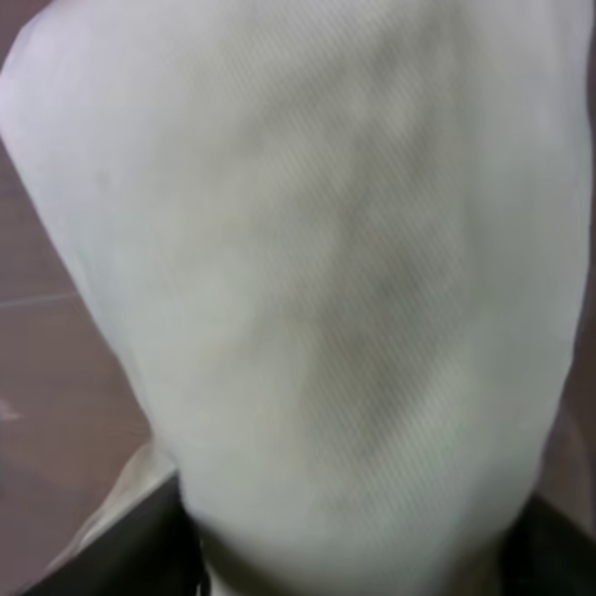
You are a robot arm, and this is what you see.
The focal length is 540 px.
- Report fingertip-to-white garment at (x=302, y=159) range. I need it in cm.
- 5.9 cm
